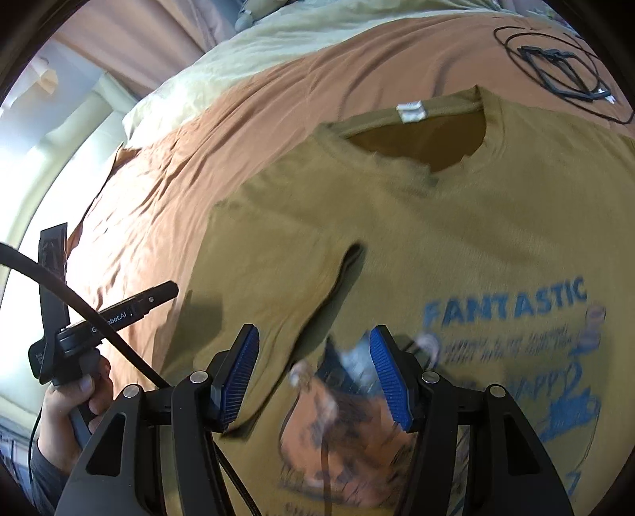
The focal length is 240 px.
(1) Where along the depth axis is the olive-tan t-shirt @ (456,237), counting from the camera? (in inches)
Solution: roughly 5.1 inches
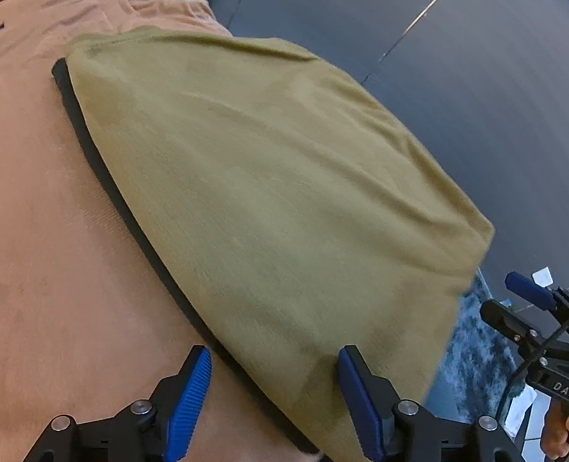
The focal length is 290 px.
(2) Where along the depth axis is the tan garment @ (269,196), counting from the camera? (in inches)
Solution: roughly 5.9 inches
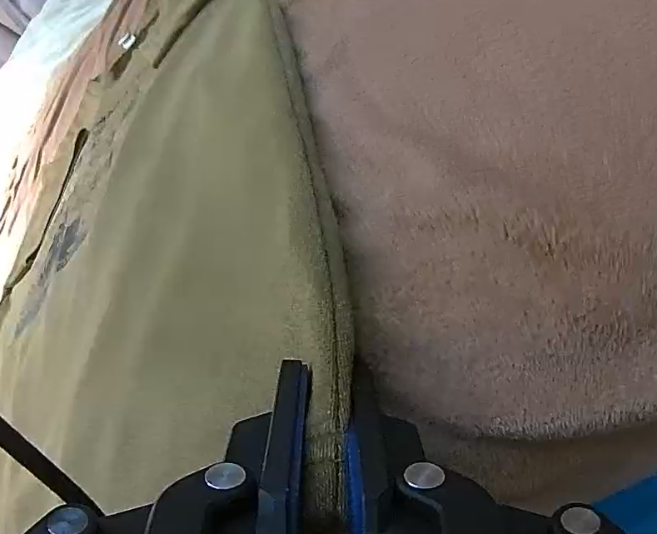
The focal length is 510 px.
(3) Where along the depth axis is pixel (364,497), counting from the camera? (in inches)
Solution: roughly 3.2 inches
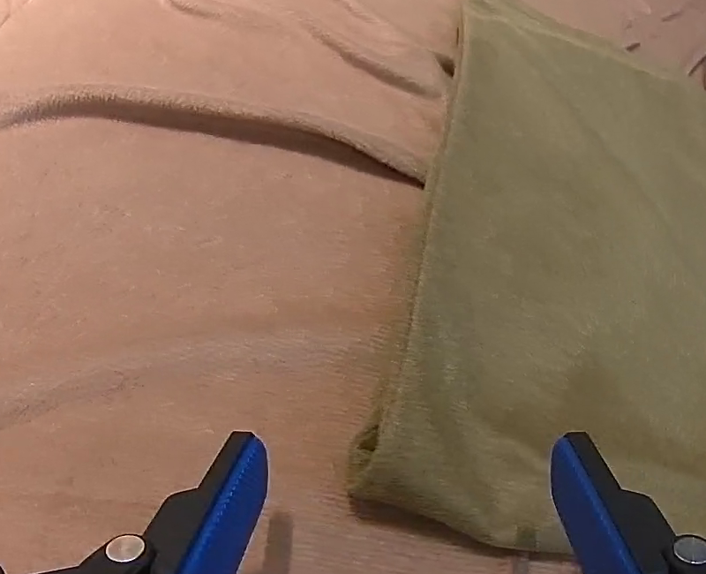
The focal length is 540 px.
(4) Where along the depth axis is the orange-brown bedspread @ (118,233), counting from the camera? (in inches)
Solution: roughly 7.1 inches
